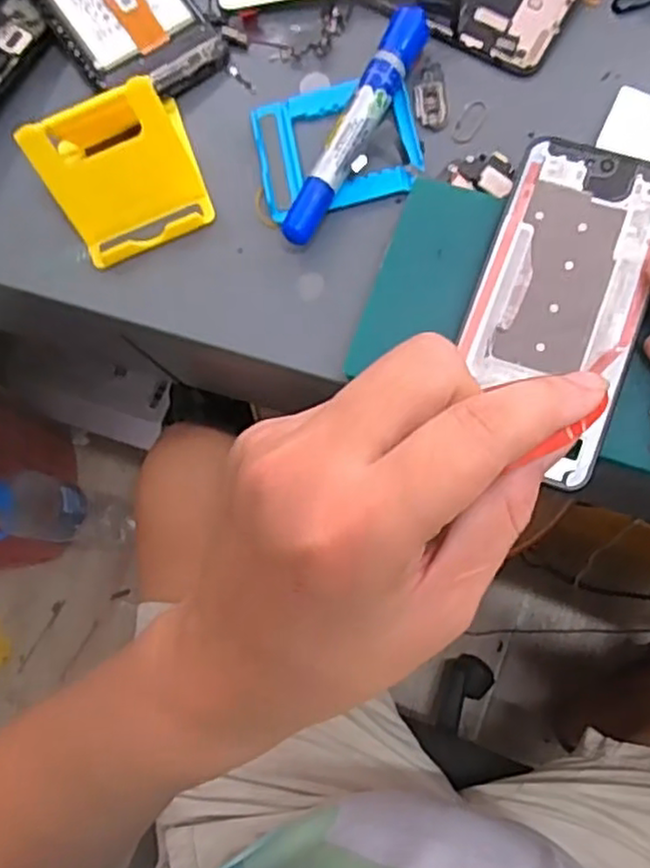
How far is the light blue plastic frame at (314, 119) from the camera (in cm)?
36.4
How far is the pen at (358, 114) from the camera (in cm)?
35.2
